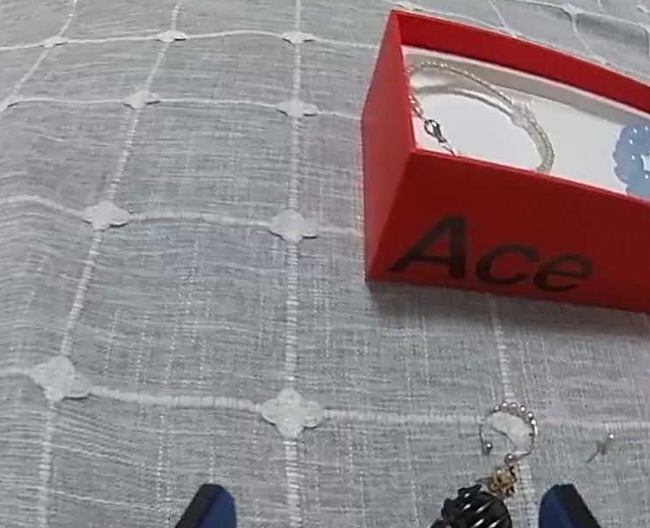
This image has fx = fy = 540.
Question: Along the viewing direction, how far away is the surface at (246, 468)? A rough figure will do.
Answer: ~5 inches.

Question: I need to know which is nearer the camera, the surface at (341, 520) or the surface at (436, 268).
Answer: The surface at (341, 520).

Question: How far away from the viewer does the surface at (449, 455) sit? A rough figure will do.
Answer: ~6 inches.

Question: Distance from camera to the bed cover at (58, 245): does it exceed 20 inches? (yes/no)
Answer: No.

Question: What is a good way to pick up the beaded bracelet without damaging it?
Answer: Gently, without pulling the strand

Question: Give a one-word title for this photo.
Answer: Jewellery

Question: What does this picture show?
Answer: An open red box labelled "Ace" with beaded jewellery inside sits on a pale patterned cloth, with a few small jewellery pieces lying nearby and dark gripper tips at the bottom edge.

